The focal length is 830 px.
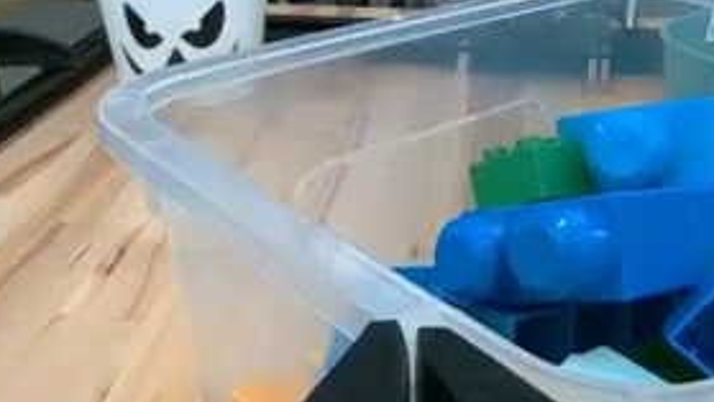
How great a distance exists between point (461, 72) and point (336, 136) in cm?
6.1

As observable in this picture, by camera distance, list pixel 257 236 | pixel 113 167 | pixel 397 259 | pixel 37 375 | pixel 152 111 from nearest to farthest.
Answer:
pixel 257 236
pixel 152 111
pixel 397 259
pixel 37 375
pixel 113 167

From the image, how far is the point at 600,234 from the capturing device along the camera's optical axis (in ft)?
0.790

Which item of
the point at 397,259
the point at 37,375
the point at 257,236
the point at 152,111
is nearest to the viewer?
the point at 257,236

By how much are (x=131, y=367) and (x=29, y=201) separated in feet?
0.616

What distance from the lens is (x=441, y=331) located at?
0.335ft

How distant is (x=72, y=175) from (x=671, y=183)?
38.8 centimetres

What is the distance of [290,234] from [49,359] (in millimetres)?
247

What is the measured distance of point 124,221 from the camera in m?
0.474

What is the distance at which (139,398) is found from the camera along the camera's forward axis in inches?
13.30

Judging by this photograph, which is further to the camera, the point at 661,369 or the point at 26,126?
the point at 26,126

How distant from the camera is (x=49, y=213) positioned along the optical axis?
483mm

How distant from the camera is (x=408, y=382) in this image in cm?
8.8

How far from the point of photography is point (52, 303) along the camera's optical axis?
40.0cm

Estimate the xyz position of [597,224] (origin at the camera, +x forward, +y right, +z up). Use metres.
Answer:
(0.242, 0.070, -0.007)

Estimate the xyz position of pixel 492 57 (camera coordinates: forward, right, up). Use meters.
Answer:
(0.320, 0.052, 0.055)

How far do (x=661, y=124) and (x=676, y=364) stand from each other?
0.077m

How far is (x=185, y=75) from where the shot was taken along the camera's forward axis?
239mm

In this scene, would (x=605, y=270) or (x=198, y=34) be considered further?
(x=198, y=34)

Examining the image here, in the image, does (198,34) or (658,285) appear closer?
(658,285)

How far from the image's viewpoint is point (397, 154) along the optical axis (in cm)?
29.8

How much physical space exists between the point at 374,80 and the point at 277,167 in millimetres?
48

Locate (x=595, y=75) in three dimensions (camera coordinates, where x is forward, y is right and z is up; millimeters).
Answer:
(363, 103, 54)
